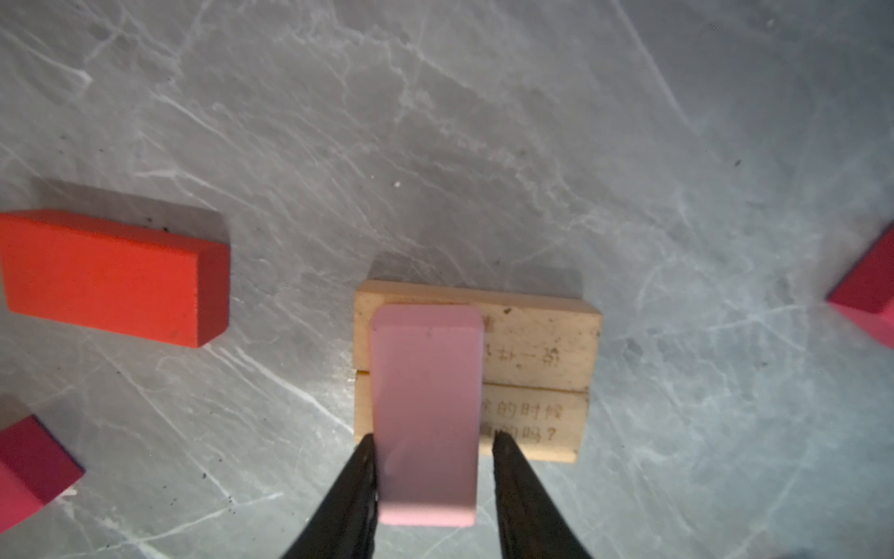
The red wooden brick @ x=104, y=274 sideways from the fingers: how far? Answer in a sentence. The horizontal offset in the image from the tool tip to the red wooden brick @ x=104, y=274 is 3.9 inches left.
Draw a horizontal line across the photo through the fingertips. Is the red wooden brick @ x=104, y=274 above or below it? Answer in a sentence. In the photo, the red wooden brick @ x=104, y=274 is above the fingertips.
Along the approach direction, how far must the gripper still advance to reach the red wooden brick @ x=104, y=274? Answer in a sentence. In the gripper's forward direction, the gap from the tips to the red wooden brick @ x=104, y=274 measures 0.9 inches.
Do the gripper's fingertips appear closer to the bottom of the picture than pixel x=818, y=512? No.
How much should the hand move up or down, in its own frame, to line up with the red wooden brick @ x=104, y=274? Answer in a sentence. In the end effector frame, the vertical misalignment between the approach axis and the red wooden brick @ x=104, y=274 is 1.8 inches up.
